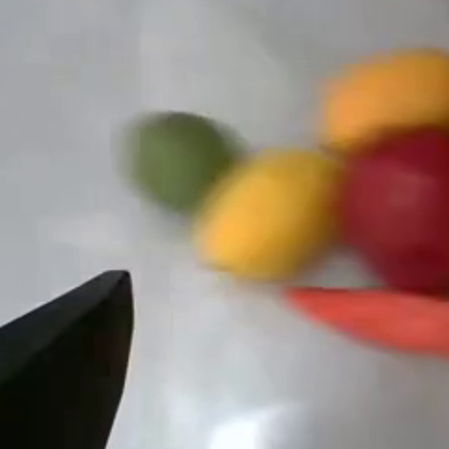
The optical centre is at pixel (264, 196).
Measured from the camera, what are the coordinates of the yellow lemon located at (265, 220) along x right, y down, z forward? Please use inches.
0.0, 0.4, 9.7
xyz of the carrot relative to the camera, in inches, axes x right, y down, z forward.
2.4, 2.0, 9.5
